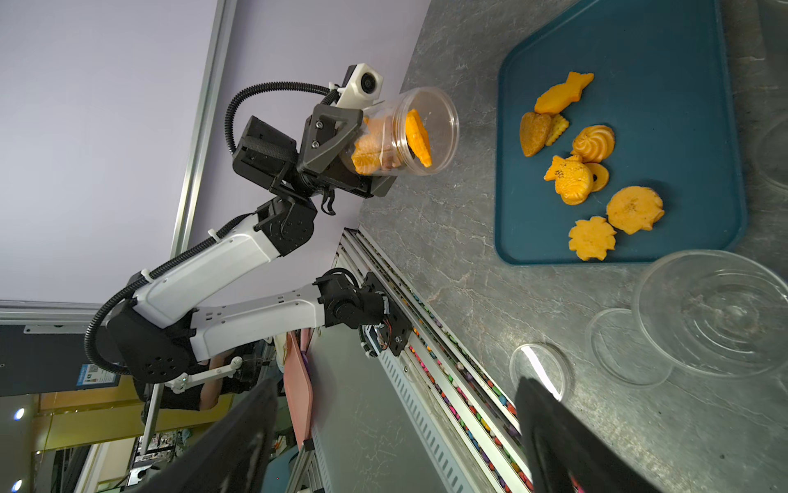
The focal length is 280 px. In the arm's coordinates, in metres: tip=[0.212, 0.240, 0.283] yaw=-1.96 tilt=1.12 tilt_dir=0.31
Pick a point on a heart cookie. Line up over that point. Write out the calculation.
Heart cookie: pixel (534, 132)
Going straight down, the gripper lands at: (639, 358)
Gap right in the picture ≈ -0.048 m
Gap up in the picture ≈ 0.244 m
Picture right, in the arm's axes = (cos(yaw), sin(yaw)) = (cos(-1.96), sin(-1.96)) = (-0.379, -0.925)
Picture up, in the arm's axes = (-sin(yaw), cos(yaw)) = (0.925, -0.379)
Move = gap right * picture right + gap up * picture up = -0.048 * (-0.379, -0.925) + 0.244 * (0.925, -0.379) = (0.244, -0.048) m
Target = tip + move = (0.212, 0.240) + (0.244, -0.048) = (0.456, 0.192) m
Length of the move = sqrt(0.244^2 + (-0.048)^2) = 0.249 m
Already lined up (within 0.02 m)? 0.249 >= 0.02, so no
